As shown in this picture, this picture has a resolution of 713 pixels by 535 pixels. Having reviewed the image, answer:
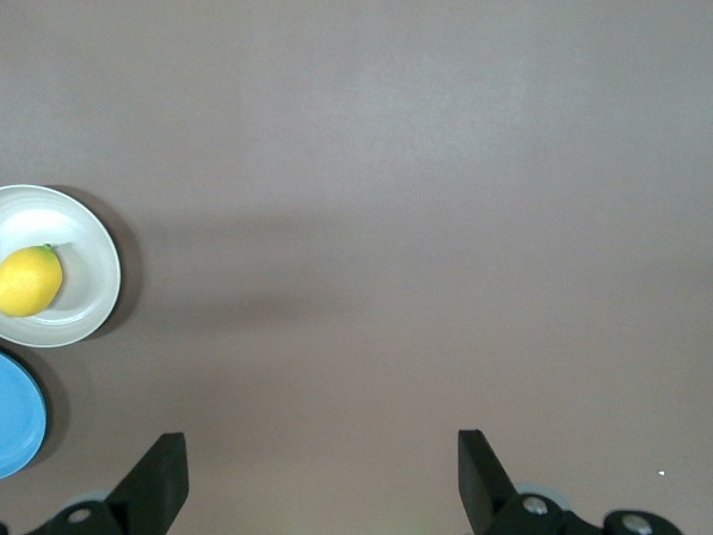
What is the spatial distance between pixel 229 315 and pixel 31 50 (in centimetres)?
37.4

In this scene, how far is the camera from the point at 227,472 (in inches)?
25.19

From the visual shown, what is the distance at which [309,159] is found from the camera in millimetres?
550

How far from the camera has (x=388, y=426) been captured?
24.91 inches

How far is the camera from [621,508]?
67.7 cm

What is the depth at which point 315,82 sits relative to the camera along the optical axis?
1.741ft

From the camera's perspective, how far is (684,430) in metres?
0.652

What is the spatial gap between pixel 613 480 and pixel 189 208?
69.9 cm

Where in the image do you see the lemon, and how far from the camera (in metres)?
(26,280), 0.514 metres

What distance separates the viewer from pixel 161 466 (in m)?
0.129

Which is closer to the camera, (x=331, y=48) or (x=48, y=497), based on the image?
(x=331, y=48)

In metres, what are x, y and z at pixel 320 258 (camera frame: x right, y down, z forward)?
(-0.045, -0.011, 0.577)

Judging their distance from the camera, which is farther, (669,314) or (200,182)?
(669,314)

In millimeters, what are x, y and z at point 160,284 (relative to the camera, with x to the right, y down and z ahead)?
(-246, 22, 578)

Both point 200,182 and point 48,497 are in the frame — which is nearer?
point 200,182

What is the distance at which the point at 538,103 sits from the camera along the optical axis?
1.786ft

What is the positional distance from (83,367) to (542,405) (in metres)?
0.619

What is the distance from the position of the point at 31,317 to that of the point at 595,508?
0.819 metres
